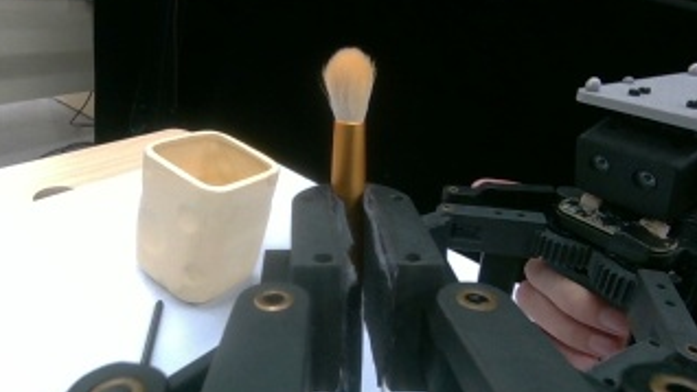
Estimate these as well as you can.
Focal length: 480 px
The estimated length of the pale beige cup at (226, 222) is 0.137 m.
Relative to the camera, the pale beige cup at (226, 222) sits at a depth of 0.337 m.
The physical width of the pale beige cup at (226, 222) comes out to 0.096 m.
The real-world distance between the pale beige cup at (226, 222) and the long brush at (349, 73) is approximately 0.257 m.
